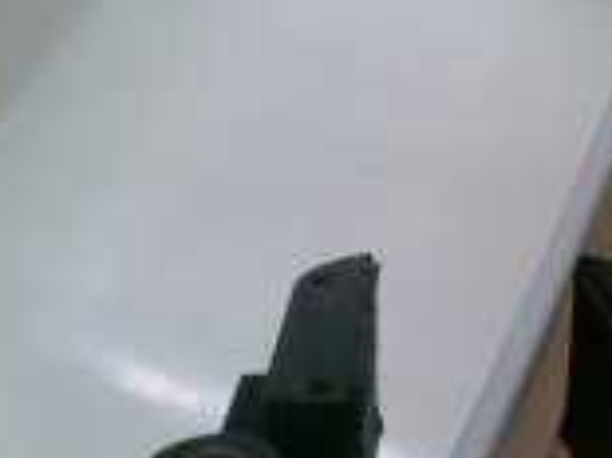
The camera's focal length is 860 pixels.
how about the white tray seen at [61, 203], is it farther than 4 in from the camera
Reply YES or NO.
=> YES
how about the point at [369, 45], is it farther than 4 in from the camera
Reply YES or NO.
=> YES
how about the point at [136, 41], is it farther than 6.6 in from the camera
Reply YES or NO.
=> YES
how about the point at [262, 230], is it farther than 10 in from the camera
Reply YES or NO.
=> NO
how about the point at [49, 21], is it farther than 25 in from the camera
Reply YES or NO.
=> NO
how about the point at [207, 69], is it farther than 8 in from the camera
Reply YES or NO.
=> YES
